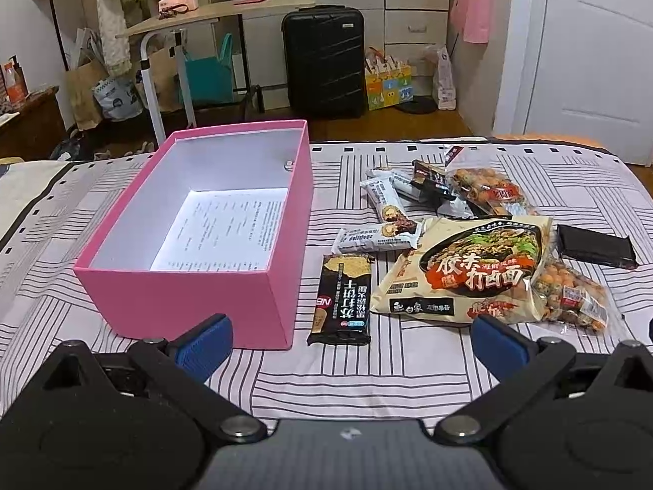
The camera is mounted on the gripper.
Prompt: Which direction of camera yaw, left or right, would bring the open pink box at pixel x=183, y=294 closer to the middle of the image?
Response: left

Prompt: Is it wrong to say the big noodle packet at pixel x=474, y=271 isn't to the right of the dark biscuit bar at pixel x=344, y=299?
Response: yes

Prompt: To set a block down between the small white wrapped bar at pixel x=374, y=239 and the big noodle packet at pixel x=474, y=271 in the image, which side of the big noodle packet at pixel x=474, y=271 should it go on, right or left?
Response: left

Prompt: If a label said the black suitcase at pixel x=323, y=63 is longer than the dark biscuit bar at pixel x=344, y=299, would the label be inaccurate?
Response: no

